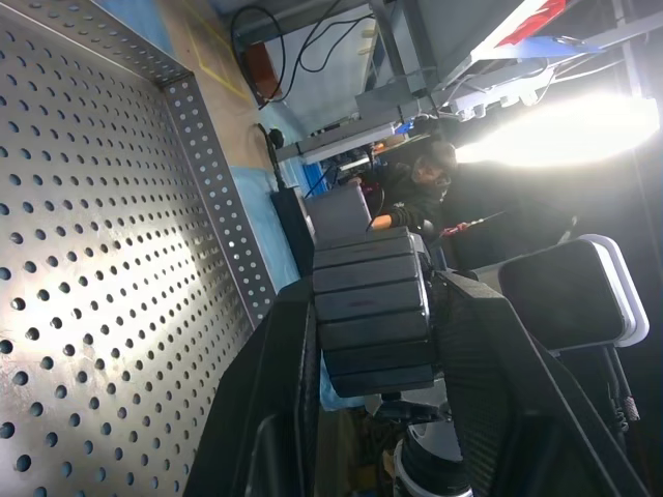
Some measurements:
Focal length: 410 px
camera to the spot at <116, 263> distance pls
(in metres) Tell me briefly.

The spot at <116, 263> appears at a camera distance of 0.25 metres.

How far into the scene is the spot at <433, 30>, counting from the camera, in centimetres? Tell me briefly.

Looking through the camera, the spot at <433, 30> is about 83 centimetres away.

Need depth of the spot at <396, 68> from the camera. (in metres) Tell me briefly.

Seen from the camera, the spot at <396, 68> lies at a depth of 1.03 metres.

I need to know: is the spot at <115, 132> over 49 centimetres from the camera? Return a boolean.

false

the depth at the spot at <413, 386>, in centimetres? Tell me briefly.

In camera coordinates, the spot at <413, 386> has a depth of 10 centimetres.

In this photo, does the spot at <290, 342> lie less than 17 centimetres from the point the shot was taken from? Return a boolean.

true

